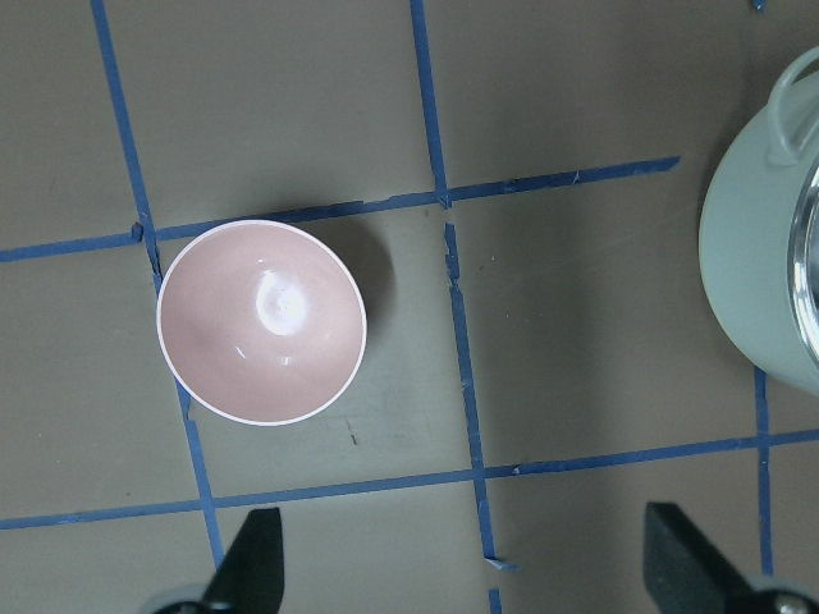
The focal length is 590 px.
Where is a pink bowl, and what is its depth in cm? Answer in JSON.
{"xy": [262, 319], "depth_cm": 47.9}
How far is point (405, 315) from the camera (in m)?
0.484
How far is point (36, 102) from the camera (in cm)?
46.0
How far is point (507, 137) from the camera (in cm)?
45.5
